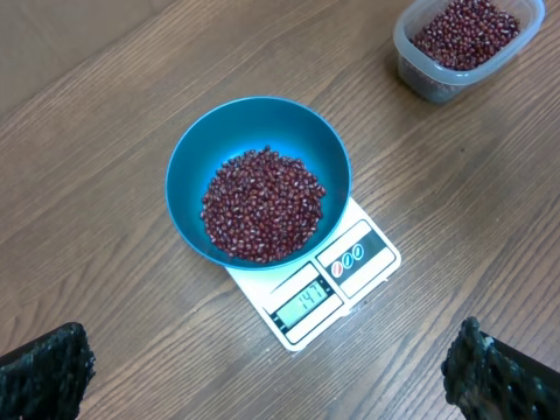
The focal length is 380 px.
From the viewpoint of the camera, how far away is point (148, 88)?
502 mm

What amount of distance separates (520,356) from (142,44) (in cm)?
57.3

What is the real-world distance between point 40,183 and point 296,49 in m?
0.372

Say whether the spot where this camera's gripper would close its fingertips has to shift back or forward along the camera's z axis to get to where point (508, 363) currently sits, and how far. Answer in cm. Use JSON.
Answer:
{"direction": "back", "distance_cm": 2.1}

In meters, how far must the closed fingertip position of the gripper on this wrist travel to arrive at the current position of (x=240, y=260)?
0.274

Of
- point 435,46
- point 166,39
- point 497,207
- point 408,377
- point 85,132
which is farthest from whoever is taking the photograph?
point 166,39

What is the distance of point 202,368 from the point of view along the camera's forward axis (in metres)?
0.385

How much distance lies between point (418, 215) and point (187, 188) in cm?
25.3

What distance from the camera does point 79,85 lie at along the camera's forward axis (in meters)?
0.509

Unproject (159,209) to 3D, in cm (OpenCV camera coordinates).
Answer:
(-14.2, -0.1, 44.5)

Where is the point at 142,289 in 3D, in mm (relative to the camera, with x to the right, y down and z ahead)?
(-151, 88, 414)

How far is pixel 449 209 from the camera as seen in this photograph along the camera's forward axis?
1.398 feet

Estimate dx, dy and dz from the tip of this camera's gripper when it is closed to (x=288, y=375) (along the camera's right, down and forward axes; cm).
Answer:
(1.1, 13.2, 28.4)

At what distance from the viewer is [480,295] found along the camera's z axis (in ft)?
1.296

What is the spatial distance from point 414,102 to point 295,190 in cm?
21.1

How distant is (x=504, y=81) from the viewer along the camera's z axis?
1.560ft

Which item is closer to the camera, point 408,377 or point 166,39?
point 408,377

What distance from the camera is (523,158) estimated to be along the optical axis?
1.446 feet

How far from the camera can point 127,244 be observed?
17.03 inches

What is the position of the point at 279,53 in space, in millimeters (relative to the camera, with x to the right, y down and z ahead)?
(-1, -211, 509)

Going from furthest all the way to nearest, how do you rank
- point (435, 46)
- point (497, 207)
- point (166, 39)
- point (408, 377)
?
1. point (166, 39)
2. point (435, 46)
3. point (497, 207)
4. point (408, 377)

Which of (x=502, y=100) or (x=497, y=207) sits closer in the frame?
(x=497, y=207)

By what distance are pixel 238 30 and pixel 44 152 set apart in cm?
30.3

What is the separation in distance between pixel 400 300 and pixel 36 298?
39.9 centimetres

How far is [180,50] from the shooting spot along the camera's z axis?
52.0 centimetres

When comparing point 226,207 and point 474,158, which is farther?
point 474,158

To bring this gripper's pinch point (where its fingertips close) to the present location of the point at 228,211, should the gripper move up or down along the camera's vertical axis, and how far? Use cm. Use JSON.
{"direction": "up", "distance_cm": 3.2}
